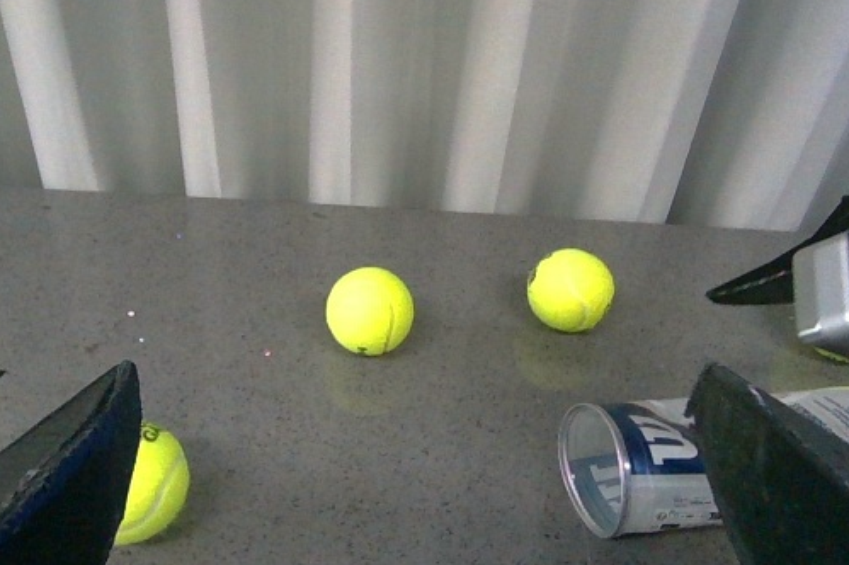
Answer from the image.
How far is the fingertip position from the tennis ball at 371,307? Write numbers in words.
Answer:
forty centimetres
Which way is the can from the fingertips, left or right, and how far? Write numbers in words.
Answer:
right: fourteen centimetres
Up or down relative to the camera picture to get the arm pointing at the can?
Answer:
down
Given the gripper's current pointing direction, how far ahead of the fingertips is the can? Write numbers in words.
Answer:
seventeen centimetres
